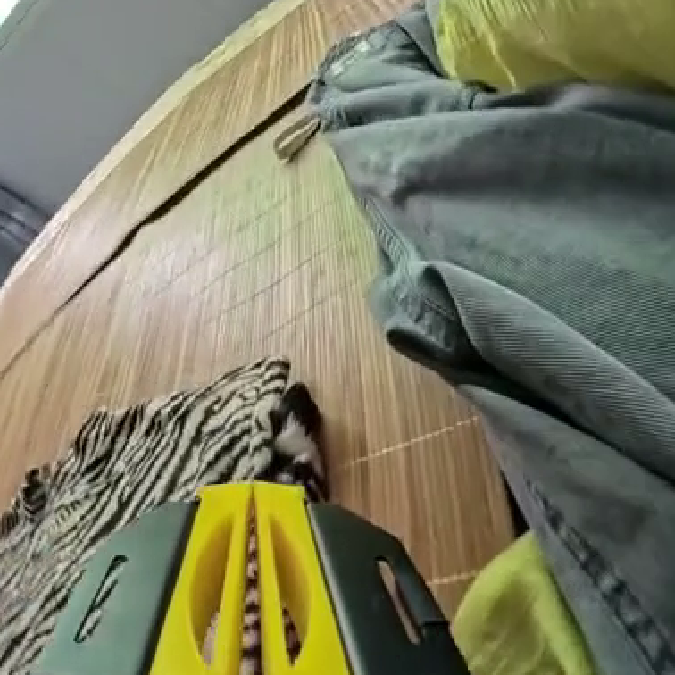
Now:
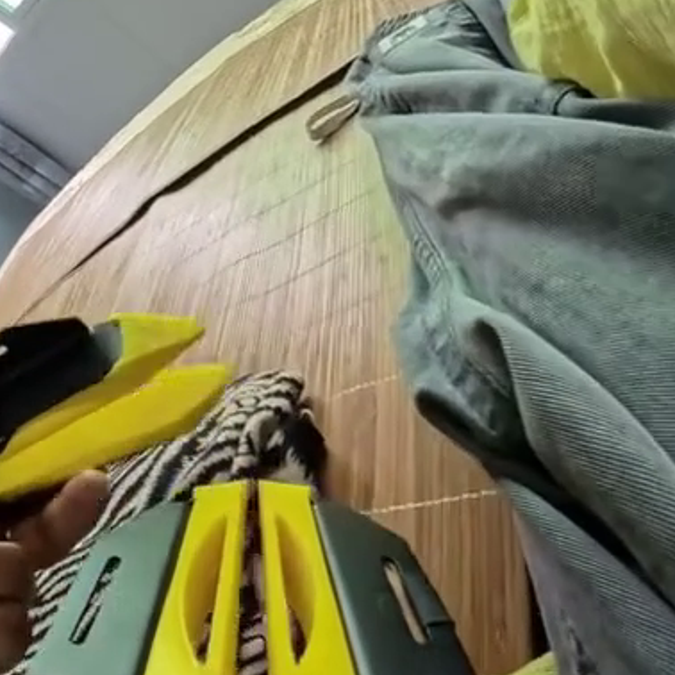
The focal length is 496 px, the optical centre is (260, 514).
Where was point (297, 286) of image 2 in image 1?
[280, 287]
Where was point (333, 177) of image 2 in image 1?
[302, 189]
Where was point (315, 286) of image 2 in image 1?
[296, 285]
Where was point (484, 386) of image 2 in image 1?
[437, 317]
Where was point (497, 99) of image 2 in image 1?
[428, 104]
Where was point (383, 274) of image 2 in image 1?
[354, 264]
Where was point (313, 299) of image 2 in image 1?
[296, 295]
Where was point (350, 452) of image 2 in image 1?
[342, 414]
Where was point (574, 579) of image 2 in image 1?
[526, 442]
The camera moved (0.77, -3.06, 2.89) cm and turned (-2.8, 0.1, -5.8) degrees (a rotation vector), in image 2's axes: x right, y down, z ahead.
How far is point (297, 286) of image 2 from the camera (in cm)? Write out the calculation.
Same point in image 1: (280, 287)
Lens distortion: too large to triangulate
Estimated depth ≈ 28.7 cm
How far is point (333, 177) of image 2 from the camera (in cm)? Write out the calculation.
Same point in image 1: (302, 189)
Lens distortion: too large to triangulate
Estimated depth ≈ 31.4 cm
